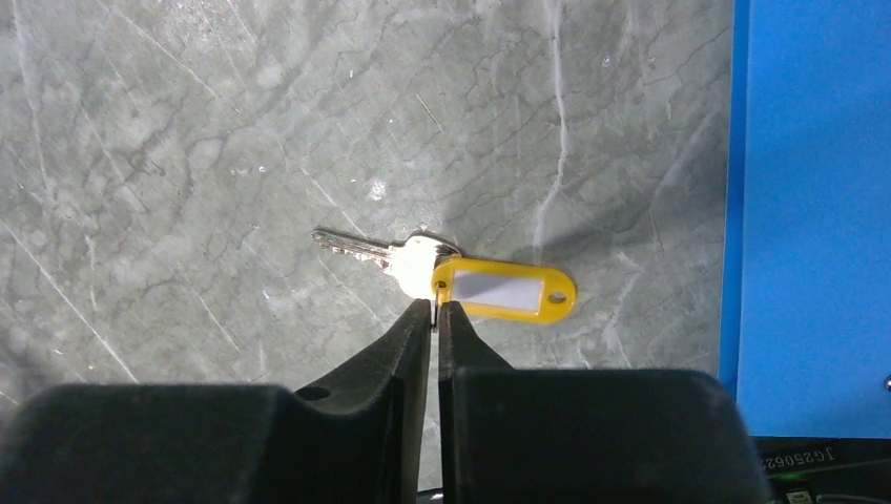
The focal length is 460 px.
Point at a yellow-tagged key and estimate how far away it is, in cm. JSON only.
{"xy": [505, 291], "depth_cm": 15.4}
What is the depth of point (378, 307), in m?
0.173
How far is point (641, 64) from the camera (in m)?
0.112
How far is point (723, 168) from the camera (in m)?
0.121
